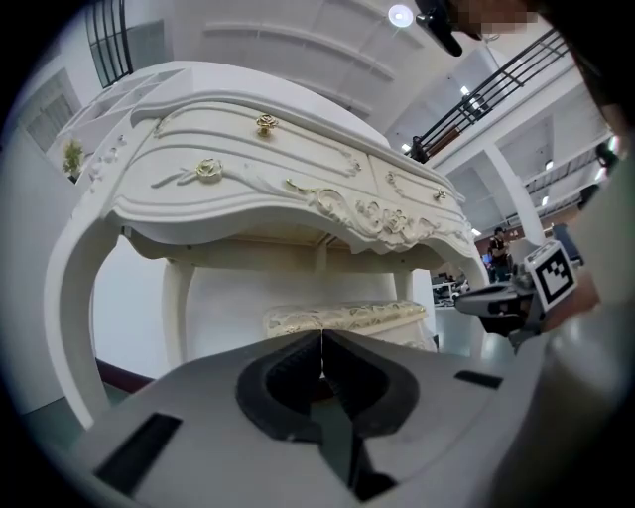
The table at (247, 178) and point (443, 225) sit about 15.1 inches from each other.
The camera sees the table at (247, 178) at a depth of 5.4 inches.
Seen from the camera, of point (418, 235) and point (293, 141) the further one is point (418, 235).
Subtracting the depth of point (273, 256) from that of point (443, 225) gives -7.6 inches.
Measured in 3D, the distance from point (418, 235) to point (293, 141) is 10.3 inches.
